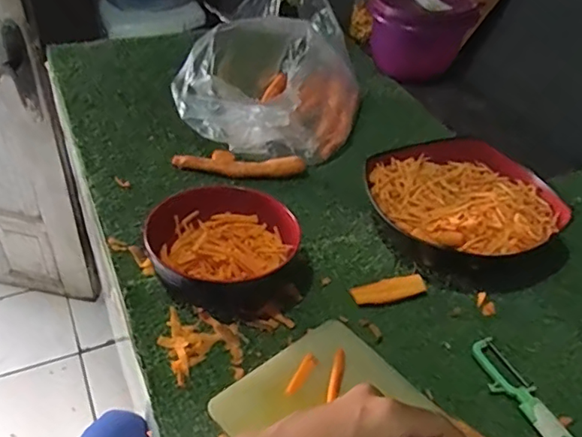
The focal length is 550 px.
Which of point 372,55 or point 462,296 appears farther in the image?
point 372,55

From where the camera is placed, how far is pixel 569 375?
504mm

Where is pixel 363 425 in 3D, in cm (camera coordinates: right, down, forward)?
(4.5, 13.0, 35.0)

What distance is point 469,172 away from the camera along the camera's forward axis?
2.120 ft

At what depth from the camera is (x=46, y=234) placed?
162.5cm

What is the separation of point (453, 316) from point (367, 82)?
42.7cm

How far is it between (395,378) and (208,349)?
0.533 feet

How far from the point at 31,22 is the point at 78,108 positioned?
52.1 cm

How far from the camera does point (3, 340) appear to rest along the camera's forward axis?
1700 mm

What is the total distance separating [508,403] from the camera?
47.4 cm

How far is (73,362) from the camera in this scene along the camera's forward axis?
1637mm

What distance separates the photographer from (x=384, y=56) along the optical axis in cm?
88.4

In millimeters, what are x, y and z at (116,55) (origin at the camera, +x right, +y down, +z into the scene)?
(-283, -264, 875)

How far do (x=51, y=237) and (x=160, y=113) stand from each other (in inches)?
41.93

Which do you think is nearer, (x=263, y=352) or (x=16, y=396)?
(x=263, y=352)

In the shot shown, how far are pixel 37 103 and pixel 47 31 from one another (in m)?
0.17

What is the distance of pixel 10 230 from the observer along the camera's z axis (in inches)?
64.73

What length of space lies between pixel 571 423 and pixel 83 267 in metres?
1.52

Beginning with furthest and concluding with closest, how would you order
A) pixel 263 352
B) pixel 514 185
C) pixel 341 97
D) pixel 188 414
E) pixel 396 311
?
pixel 341 97 → pixel 514 185 → pixel 396 311 → pixel 263 352 → pixel 188 414

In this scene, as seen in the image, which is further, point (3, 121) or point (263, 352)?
point (3, 121)

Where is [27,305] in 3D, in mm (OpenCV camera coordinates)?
(-912, 303, 1801)

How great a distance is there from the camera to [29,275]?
1.78 meters

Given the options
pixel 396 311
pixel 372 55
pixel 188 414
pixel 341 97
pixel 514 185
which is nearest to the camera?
pixel 188 414
